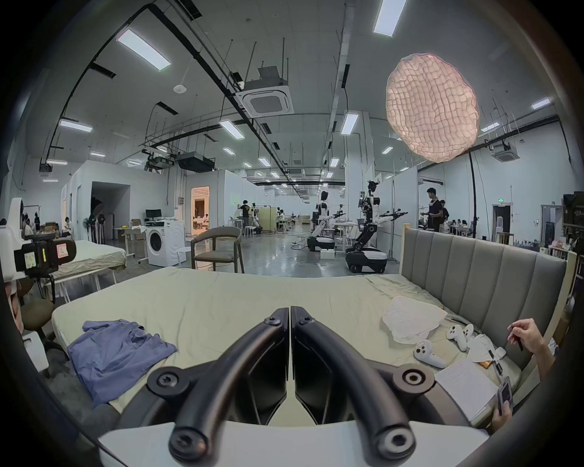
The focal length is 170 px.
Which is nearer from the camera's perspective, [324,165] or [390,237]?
[390,237]

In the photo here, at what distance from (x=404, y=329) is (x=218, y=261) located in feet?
5.981

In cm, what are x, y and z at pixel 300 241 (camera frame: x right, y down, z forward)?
(27.4, 25.3, 580.3)

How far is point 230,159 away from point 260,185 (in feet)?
7.751

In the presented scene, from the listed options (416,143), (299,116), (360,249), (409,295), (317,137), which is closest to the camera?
(409,295)

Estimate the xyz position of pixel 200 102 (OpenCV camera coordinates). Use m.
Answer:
(-3.421, -4.899, 4.639)

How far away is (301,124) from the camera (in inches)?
266.12

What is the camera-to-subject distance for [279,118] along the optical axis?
6.406 m

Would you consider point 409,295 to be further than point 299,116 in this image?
No

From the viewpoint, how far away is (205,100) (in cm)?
456.5

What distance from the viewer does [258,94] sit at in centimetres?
261.9

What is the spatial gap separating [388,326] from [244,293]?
0.736 meters

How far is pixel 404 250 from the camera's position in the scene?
1.087m

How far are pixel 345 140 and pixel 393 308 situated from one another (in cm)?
691.7

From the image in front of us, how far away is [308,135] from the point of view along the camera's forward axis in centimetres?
718.9

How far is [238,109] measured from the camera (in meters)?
3.546

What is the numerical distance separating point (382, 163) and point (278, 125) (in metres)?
5.765

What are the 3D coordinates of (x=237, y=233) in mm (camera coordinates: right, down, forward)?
(-714, -9, 2183)

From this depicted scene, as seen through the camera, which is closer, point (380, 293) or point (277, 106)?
point (380, 293)

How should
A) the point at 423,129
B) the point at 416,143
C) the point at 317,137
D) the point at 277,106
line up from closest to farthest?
the point at 423,129, the point at 416,143, the point at 277,106, the point at 317,137

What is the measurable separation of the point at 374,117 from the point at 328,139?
2.267m

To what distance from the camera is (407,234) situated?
106.2cm

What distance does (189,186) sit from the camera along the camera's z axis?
7.539m
